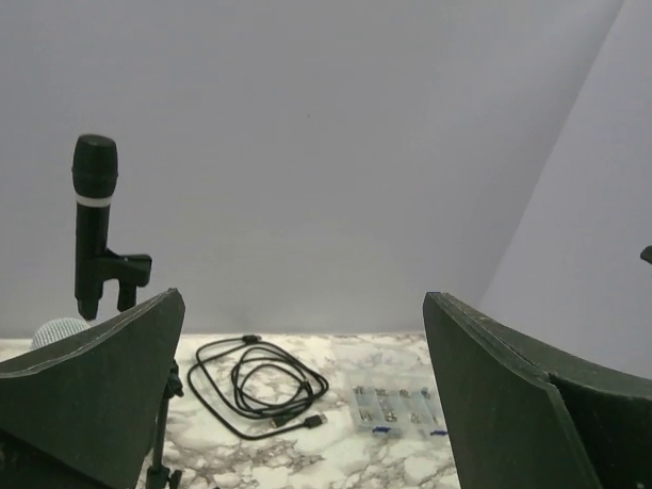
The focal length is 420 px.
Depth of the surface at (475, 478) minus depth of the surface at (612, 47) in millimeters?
-802
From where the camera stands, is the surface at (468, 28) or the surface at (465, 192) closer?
surface at (468, 28)
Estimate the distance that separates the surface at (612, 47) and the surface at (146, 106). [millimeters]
961
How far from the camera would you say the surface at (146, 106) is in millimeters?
669
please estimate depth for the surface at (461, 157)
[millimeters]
928
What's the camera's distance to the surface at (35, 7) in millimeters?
566
